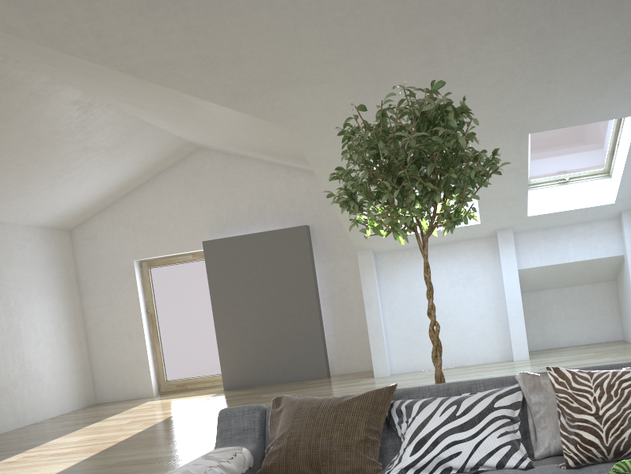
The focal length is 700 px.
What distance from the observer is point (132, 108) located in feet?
27.5

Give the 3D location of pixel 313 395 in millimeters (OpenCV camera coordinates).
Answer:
(-26, 1906, 8380)

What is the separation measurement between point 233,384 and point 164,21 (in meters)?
6.12

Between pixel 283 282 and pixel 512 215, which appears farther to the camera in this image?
pixel 283 282

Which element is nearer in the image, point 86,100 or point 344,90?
point 344,90

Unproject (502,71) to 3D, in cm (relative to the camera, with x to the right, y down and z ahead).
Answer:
(163, -143, 622)

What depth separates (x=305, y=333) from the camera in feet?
33.5

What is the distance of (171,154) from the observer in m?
10.8

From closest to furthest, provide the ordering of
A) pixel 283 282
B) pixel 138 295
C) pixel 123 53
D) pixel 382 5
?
pixel 382 5 < pixel 123 53 < pixel 283 282 < pixel 138 295

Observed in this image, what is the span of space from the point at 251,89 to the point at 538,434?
4604 millimetres

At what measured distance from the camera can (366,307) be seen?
9.33 m

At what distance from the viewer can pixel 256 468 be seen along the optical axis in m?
2.77

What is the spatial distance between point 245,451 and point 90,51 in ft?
13.8

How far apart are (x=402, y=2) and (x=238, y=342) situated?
6226 millimetres

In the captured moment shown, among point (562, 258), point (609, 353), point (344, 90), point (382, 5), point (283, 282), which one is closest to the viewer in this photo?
point (382, 5)

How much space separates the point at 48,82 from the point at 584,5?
5.17m

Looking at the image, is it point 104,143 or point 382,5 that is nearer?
point 382,5

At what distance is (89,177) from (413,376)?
5.20 metres

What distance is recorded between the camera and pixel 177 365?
11.2m

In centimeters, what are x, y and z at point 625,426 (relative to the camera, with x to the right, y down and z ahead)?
(102, 62, 219)

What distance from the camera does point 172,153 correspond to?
10773 mm

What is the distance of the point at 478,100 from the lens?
6.57m

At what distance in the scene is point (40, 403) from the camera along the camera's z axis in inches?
394
